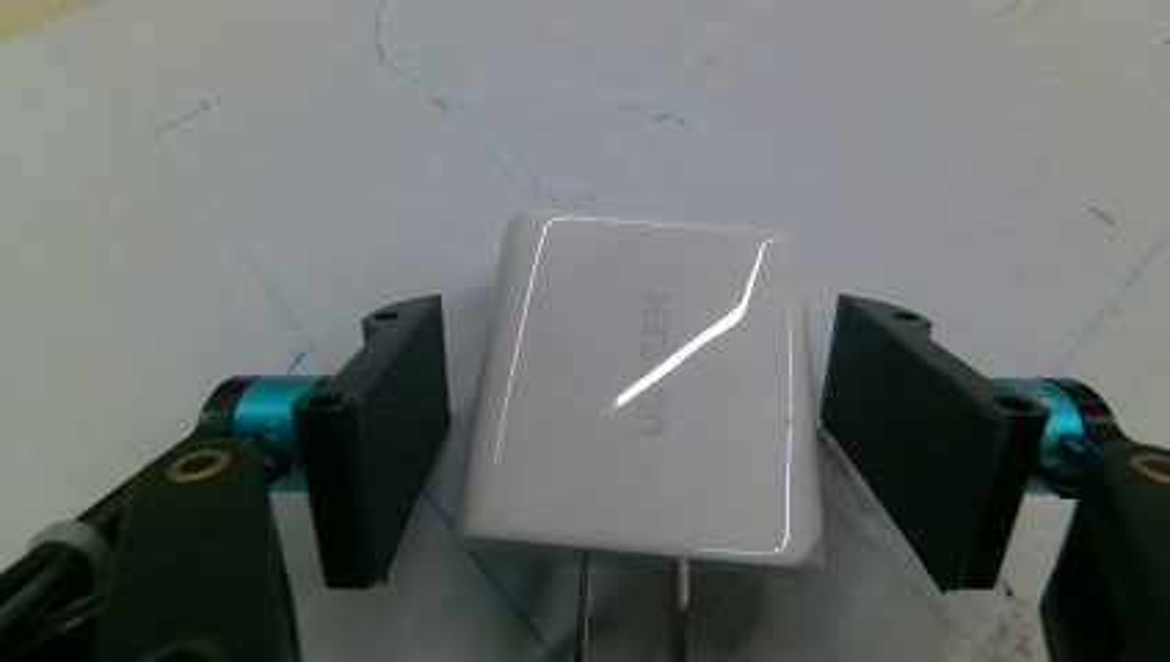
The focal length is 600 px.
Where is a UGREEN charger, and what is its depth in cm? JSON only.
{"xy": [644, 448], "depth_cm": 7.6}
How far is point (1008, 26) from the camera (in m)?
0.154
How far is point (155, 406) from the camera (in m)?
0.101
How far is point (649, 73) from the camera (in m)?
0.141
